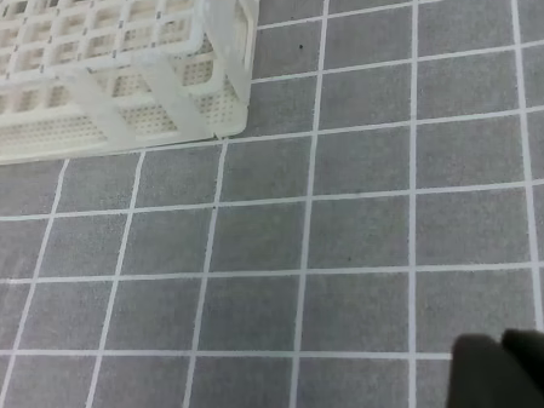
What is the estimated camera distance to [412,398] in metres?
0.289

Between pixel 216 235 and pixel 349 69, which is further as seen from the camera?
pixel 349 69

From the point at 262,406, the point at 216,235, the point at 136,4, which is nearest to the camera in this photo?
the point at 262,406

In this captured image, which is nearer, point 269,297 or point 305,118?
point 269,297

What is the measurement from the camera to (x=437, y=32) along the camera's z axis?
378 mm

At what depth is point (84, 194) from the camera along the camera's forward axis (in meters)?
0.389

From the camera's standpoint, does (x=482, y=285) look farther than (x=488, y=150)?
No

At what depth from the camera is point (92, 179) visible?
0.393 metres

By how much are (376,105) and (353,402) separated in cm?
14.7

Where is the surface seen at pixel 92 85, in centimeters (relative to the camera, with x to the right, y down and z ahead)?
(-8.6, -5.7, 35.0)

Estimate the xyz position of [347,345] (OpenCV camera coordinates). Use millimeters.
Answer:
(31, 59, 307)

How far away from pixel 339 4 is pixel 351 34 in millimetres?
24

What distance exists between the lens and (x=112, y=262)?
36.1 cm

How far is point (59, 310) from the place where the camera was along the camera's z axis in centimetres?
35.5

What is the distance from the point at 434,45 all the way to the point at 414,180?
7.9 centimetres

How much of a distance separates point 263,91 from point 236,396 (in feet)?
0.537

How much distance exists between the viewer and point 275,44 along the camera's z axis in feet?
1.332

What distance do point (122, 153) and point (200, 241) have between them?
0.082 meters

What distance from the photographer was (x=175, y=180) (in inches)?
14.82

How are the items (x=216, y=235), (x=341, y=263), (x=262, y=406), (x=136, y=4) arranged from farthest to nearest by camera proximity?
1. (x=136, y=4)
2. (x=216, y=235)
3. (x=341, y=263)
4. (x=262, y=406)

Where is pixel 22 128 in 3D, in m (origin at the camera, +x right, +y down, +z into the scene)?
(-0.141, -0.042, 0.410)

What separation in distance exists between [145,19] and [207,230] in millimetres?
103

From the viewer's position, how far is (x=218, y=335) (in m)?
0.324
